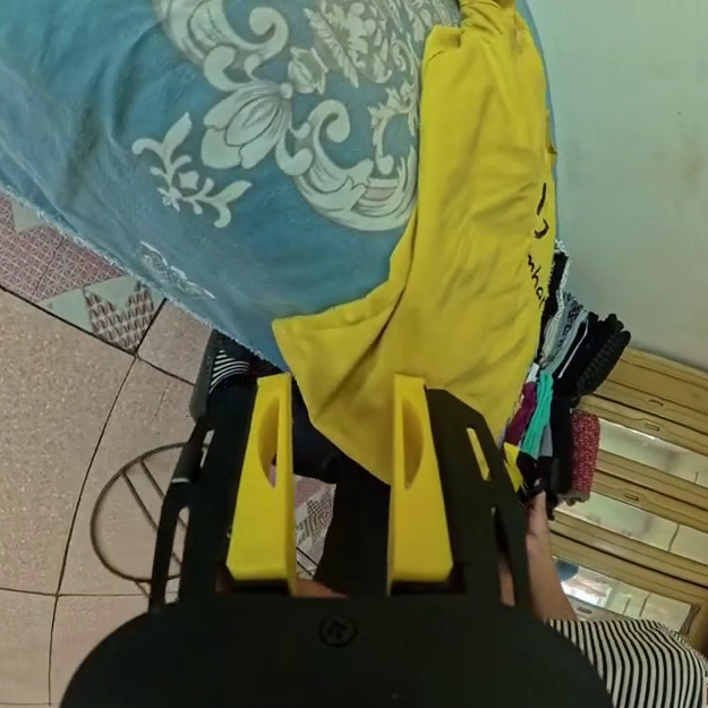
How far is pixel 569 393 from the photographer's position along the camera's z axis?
4.955ft

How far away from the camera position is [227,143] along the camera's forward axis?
134mm

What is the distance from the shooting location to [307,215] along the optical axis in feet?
0.619

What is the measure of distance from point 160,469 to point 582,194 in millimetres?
1993

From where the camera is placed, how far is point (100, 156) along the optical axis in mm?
126

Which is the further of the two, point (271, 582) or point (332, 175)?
point (332, 175)

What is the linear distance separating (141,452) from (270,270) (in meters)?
0.802

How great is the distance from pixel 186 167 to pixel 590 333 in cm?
194.5

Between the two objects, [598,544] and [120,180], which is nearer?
[120,180]

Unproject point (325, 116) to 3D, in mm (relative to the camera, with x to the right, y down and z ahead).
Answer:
(-14, -134, 152)

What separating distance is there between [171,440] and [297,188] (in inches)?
34.42

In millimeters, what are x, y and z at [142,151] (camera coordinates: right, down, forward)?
(-110, -112, 128)

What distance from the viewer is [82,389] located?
0.581 metres

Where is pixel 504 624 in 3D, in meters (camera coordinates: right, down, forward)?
(0.030, 0.050, 0.042)

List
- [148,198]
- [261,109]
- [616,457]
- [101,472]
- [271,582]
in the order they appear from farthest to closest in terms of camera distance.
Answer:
[616,457]
[101,472]
[148,198]
[261,109]
[271,582]

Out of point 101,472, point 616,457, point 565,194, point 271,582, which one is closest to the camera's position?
point 271,582

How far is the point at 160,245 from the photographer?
9.36 inches

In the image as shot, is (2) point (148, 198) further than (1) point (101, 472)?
No

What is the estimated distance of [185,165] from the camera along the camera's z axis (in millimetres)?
142

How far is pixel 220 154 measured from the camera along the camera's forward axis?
0.456 feet

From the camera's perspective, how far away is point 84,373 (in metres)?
0.582

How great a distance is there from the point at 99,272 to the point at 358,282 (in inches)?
26.72
